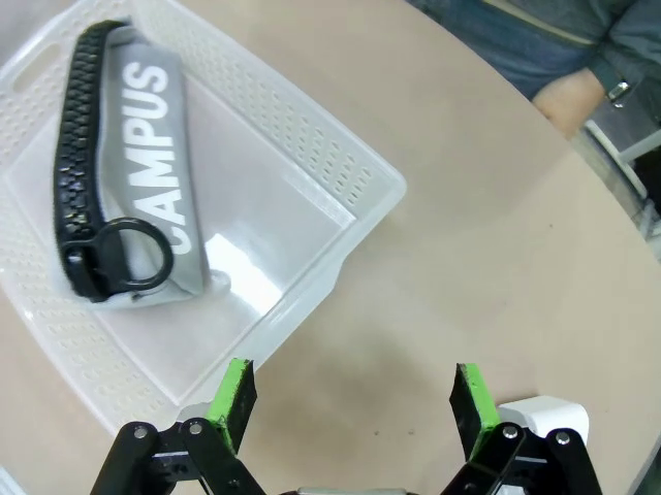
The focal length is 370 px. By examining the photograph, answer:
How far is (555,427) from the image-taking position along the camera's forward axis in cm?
19.8

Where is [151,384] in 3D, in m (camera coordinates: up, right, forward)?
(-0.092, -0.128, 0.235)

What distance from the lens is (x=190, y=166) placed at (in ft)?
0.87

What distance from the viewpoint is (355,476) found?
241 millimetres

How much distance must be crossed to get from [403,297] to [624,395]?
0.876 ft

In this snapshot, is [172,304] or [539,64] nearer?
[172,304]

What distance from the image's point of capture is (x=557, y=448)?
3.15 inches

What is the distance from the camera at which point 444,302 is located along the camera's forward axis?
268mm

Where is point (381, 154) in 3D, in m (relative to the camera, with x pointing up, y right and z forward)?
(0.078, 0.039, 0.282)

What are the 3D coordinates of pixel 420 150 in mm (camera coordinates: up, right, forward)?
(84, 72, 286)

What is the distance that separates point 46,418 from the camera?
8.70 inches

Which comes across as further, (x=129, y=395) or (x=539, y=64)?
(x=539, y=64)

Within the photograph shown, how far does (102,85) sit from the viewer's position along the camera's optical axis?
0.617ft

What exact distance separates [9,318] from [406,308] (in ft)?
1.08

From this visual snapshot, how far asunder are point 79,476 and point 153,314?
6.40 inches

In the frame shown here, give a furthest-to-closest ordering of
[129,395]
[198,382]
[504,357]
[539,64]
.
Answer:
[539,64]
[504,357]
[198,382]
[129,395]

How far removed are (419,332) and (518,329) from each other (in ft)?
0.29

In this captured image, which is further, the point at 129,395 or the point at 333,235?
the point at 333,235

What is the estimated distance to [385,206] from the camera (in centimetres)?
19.6

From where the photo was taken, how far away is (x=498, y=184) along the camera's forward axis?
291 millimetres

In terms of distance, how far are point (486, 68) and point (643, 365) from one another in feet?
1.14

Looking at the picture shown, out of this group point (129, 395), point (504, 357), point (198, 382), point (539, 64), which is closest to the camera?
point (129, 395)

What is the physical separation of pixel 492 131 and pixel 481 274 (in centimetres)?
13.0
